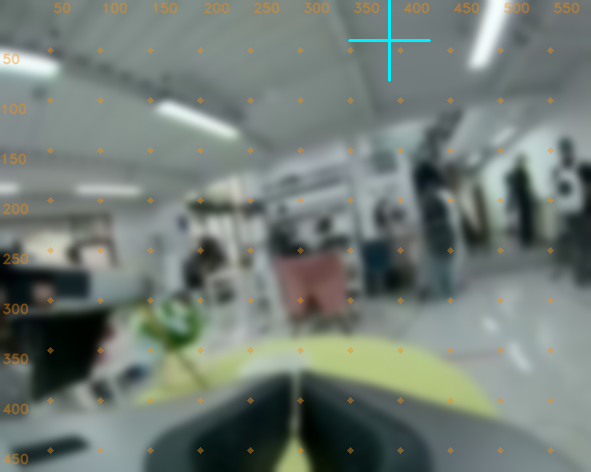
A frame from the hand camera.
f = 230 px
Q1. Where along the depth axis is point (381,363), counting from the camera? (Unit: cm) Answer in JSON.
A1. {"estimate_cm": 40}

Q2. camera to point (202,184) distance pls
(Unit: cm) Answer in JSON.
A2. {"estimate_cm": 503}

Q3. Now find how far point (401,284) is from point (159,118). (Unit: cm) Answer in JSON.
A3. {"estimate_cm": 433}

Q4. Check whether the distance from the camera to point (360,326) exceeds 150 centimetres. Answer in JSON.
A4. {"estimate": true}

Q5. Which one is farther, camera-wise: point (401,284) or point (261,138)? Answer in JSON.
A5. {"estimate": "point (261,138)"}

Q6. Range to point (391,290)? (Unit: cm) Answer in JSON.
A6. {"estimate_cm": 341}

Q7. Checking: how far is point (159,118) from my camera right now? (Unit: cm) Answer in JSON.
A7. {"estimate_cm": 280}

